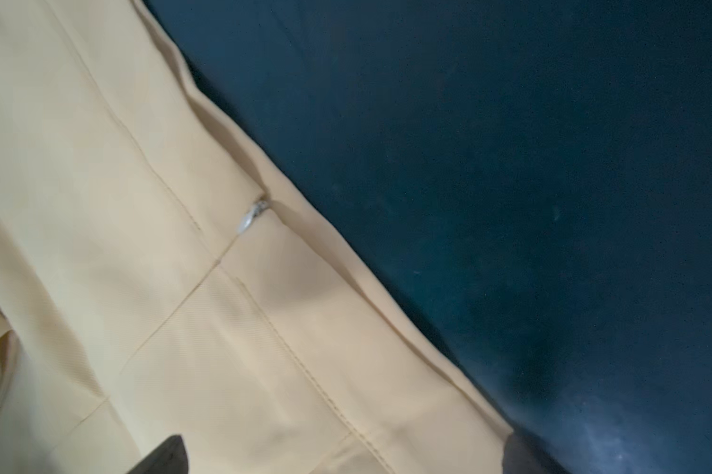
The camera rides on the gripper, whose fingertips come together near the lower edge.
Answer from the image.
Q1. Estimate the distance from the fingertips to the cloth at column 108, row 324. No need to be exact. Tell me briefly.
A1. I'd put it at 16 cm.

